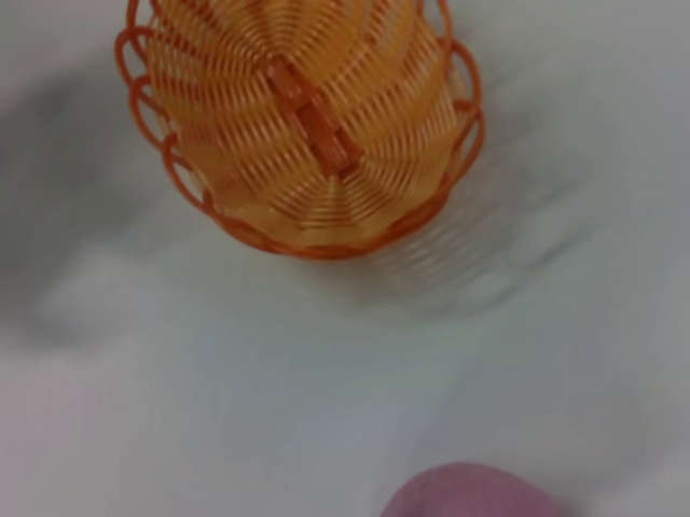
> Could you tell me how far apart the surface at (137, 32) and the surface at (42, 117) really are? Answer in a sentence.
The direct distance between the surface at (137, 32) and the surface at (42, 117) works out to 83 mm.
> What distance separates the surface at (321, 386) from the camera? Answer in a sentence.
The distance between the lens and the surface at (321, 386) is 246 mm.
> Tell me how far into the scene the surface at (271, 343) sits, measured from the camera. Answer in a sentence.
The surface at (271, 343) lies at roughly 257 mm from the camera.
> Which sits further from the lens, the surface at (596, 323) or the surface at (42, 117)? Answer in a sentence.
Of the surface at (42, 117) and the surface at (596, 323), the one farther from the camera is the surface at (42, 117).
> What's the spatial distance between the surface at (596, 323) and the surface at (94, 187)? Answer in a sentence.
From the surface at (596, 323) to the surface at (94, 187) it is 225 mm.
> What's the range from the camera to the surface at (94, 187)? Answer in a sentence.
From where the picture was taken, the surface at (94, 187) is about 304 mm away.
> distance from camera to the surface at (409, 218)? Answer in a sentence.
The estimated depth of the surface at (409, 218) from the camera is 227 mm.
